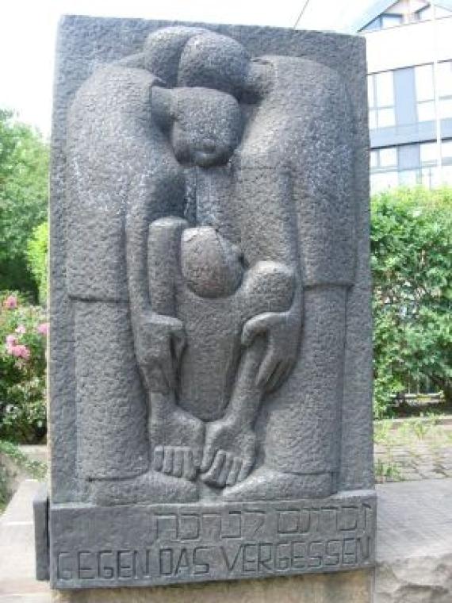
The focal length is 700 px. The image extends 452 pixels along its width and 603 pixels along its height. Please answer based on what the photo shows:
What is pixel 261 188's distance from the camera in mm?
2148

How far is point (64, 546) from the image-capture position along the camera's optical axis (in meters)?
2.11

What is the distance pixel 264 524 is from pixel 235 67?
143cm

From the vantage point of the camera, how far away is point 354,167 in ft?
7.52

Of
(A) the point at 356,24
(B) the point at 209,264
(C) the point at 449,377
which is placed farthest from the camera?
(A) the point at 356,24

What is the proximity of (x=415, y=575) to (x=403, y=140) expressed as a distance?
25.3m

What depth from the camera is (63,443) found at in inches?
84.5

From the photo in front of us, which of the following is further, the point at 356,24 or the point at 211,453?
the point at 356,24

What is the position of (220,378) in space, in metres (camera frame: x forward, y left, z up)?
(2.20, 0.02, -0.24)

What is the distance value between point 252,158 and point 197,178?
7.3 inches

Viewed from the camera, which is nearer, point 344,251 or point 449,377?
point 344,251

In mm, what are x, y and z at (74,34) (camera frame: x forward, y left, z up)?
(2164, 471, 827)

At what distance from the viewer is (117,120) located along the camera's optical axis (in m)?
2.09

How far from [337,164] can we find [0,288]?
19.2m

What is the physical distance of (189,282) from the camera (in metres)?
2.12

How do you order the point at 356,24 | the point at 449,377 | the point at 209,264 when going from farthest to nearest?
the point at 356,24 → the point at 449,377 → the point at 209,264

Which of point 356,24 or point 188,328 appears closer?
point 188,328

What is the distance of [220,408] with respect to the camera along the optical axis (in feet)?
7.27

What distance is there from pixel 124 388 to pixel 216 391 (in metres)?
0.29

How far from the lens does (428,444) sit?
5.85 m

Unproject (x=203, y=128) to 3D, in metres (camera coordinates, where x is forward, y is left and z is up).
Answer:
(2.14, 0.07, 0.53)

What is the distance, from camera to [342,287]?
2.24m
